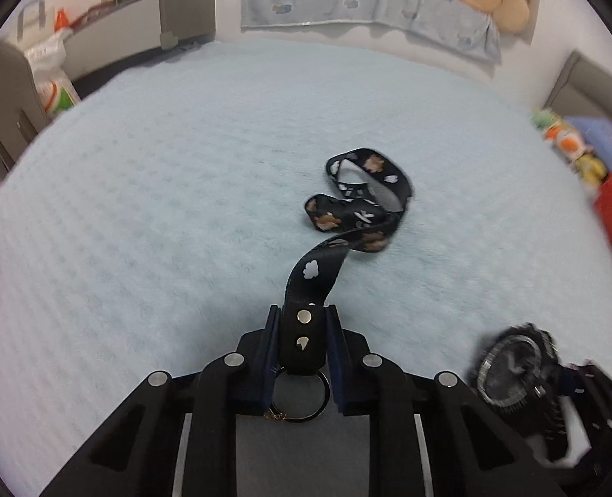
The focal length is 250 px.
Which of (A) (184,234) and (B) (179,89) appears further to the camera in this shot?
(B) (179,89)

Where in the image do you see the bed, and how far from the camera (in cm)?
(181, 181), 17.6 cm

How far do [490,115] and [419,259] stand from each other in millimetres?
599

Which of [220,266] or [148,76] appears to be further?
[148,76]

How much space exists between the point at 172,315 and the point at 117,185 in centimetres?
14.6

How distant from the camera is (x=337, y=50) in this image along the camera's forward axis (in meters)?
0.603

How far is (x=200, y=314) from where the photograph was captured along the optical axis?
118 mm

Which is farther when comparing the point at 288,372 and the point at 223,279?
the point at 223,279

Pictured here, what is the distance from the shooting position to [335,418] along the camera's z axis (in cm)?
9.3

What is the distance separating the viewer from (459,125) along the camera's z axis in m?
0.320

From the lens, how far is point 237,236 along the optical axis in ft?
0.489

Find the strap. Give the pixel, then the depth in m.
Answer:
(360,206), 0.137 m

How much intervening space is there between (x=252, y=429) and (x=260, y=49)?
31.80 inches

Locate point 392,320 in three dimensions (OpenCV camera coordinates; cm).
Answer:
(4.7, 3.8, 12.6)

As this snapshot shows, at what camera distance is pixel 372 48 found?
0.758m

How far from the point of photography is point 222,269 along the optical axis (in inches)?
5.30

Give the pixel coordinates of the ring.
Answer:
(301, 400)

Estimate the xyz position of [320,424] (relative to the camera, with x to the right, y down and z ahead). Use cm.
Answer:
(0.7, 7.8, 9.1)

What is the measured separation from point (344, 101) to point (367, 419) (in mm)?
347

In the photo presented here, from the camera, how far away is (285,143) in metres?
0.216
